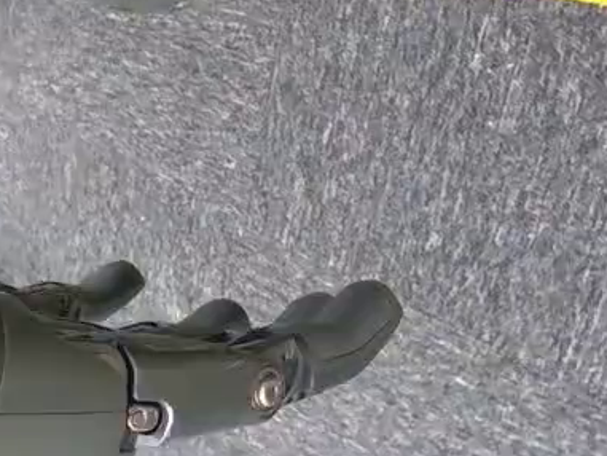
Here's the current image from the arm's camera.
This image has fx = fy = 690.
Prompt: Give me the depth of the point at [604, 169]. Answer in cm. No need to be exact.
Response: 60

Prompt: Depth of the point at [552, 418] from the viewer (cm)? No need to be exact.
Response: 67

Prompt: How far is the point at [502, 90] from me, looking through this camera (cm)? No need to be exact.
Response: 63

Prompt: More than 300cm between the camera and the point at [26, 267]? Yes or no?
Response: no

